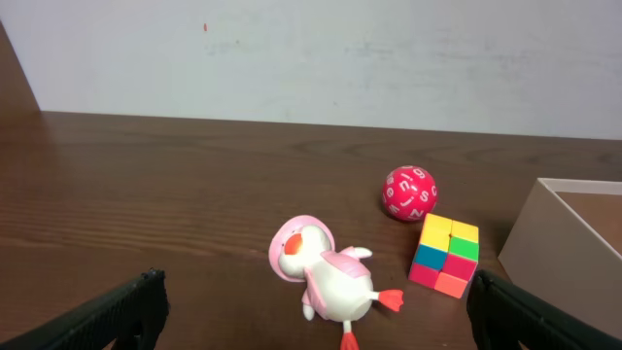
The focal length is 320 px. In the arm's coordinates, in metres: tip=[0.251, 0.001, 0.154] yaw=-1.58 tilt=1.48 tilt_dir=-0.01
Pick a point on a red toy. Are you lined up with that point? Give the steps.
Red toy: pixel (409, 190)
Spot straight below the gripper: below the image
Offset right in the image ≈ 0.110 m
Offset up in the image ≈ 0.224 m
Image right, in the arm's axes = (cos(yaw), sin(yaw)) = (cos(-1.58), sin(-1.58)) = (-0.009, -1.000)
Image up, in the arm's axes = (-sin(yaw), cos(yaw)) = (1.000, -0.009)
Move = offset right × image right + offset up × image up = 0.110 × (-0.009, -1.000) + 0.224 × (1.000, -0.009) = (0.223, -0.112) m
Target = tip + move = (0.251, 0.001) + (0.223, -0.112) = (0.474, -0.111) m
Length of the move = √(0.223² + (-0.112)²) = 0.250 m
Lined up (within 0.02 m)? 0.250 ≥ 0.02, so no
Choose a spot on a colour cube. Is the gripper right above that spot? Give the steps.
Colour cube: pixel (443, 266)
Spot straight below the gripper: below the image
Offset right in the image ≈ 0.122 m
Offset up in the image ≈ 0.132 m
Image right, in the arm's axes = (cos(yaw), sin(yaw)) = (cos(-1.58), sin(-1.58)) = (-0.009, -1.000)
Image up, in the arm's axes = (-sin(yaw), cos(yaw)) = (1.000, -0.009)
Move = offset right × image right + offset up × image up = 0.122 × (-0.009, -1.000) + 0.132 × (1.000, -0.009) = (0.131, -0.123) m
Target = tip + move = (0.251, 0.001) + (0.131, -0.123) = (0.382, -0.122) m
Length of the move = √(0.131² + (-0.123)²) = 0.180 m
Lined up (within 0.02 m)? 0.180 ≥ 0.02, so no
